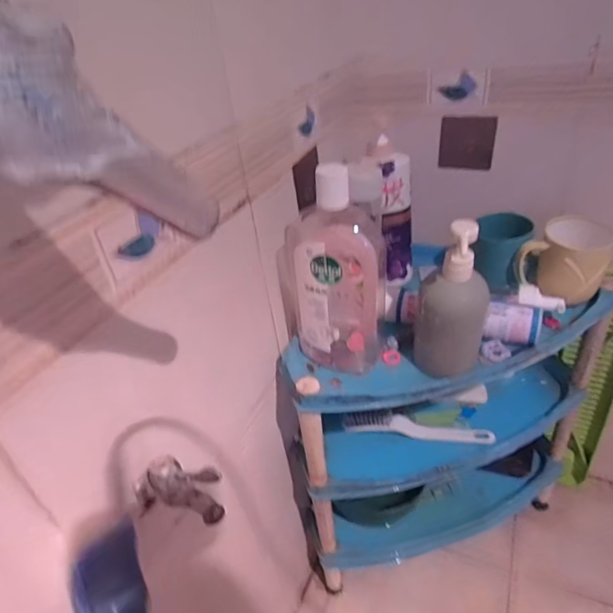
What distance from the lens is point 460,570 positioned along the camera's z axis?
86.0 cm

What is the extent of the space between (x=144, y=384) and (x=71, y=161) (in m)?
0.281

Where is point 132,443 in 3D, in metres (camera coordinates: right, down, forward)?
(-0.154, 0.121, 0.410)

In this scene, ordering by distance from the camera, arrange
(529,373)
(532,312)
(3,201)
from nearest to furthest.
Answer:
(3,201), (532,312), (529,373)

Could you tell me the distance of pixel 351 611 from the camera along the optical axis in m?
0.834

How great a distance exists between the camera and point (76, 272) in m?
0.320

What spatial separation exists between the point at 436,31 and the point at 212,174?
1.870 ft

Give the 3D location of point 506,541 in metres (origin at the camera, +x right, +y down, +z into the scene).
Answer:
(0.377, 0.443, 0.875)

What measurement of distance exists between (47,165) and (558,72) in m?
0.713

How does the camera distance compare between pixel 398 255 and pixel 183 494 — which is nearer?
pixel 183 494

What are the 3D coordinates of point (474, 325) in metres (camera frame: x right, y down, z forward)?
(0.197, 0.023, 0.545)

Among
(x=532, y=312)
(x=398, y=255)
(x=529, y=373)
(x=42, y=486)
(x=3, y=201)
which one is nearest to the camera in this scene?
(x=3, y=201)

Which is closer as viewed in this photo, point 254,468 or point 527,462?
point 254,468

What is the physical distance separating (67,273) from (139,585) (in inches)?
9.65

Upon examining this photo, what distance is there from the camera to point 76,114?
0.161 meters

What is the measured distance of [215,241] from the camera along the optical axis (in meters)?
0.475

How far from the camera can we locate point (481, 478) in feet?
2.822

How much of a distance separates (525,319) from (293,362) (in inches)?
11.86

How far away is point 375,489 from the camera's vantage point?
0.650 m

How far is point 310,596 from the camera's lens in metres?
0.853

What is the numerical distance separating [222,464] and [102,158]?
447 millimetres

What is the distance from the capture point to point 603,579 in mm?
806

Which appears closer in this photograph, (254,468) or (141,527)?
(141,527)
